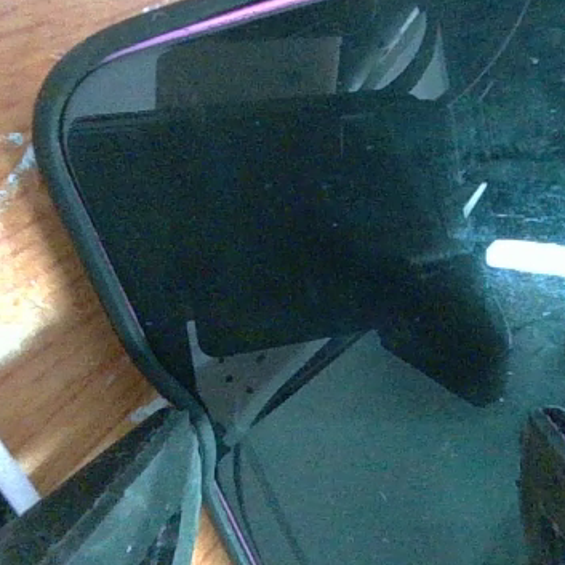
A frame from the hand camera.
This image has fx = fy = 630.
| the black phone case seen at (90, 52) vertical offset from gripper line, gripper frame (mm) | up: 58 |
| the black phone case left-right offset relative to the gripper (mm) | left: 33 |
